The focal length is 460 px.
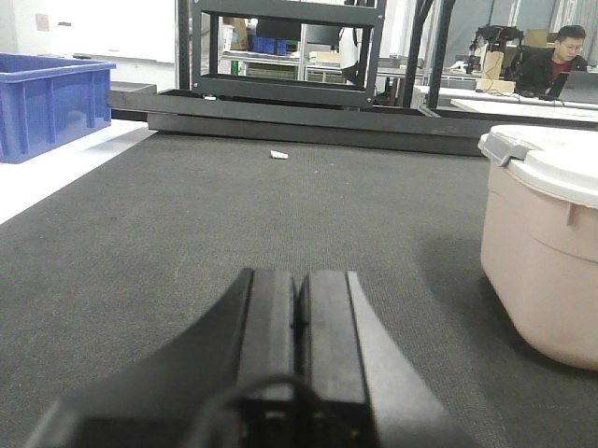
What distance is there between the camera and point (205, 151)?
906 mm

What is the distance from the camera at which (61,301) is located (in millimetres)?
373

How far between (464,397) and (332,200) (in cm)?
39.9

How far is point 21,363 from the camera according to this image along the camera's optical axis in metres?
0.315

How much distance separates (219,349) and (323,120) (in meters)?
0.983

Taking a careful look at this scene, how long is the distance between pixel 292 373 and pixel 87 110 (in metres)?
0.981

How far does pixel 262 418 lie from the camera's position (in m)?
0.069

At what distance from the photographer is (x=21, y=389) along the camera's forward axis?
0.285 meters

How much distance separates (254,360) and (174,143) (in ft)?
3.011

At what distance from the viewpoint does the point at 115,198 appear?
0.628 meters

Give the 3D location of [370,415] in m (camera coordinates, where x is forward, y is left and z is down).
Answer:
(0.066, -0.012, 0.030)

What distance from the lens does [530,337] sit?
1.157 ft

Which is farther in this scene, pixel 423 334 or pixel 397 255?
pixel 397 255

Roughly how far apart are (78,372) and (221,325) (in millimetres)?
273

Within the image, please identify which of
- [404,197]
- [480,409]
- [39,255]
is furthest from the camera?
[404,197]

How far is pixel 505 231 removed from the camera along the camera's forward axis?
1.330 ft

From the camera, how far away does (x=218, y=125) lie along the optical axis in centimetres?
101.6

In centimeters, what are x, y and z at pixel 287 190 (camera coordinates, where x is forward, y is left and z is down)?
(70.1, -0.1, -1.9)

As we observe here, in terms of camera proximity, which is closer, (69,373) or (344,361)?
(344,361)

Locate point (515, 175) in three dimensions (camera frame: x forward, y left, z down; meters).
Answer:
(0.364, -0.178, -0.022)

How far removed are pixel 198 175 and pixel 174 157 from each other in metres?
0.127

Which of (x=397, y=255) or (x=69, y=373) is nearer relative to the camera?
(x=69, y=373)

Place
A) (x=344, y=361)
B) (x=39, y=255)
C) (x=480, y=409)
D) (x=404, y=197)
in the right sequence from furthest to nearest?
(x=404, y=197) → (x=39, y=255) → (x=480, y=409) → (x=344, y=361)
